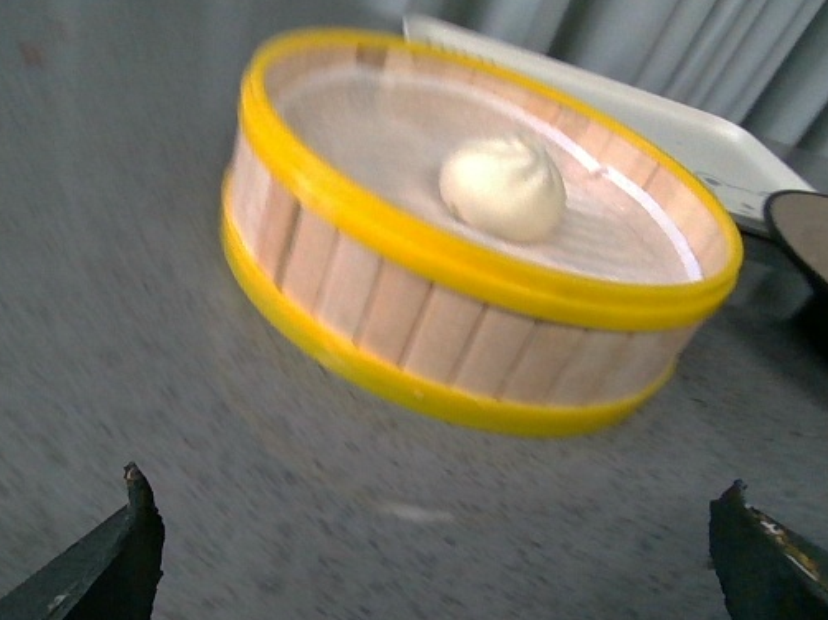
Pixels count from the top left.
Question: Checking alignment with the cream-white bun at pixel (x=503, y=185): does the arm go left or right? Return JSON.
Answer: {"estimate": "right"}

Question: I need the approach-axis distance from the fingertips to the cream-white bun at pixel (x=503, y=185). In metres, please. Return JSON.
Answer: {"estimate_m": 0.201}

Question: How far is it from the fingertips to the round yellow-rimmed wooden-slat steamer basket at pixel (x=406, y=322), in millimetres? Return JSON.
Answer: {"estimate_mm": 120}

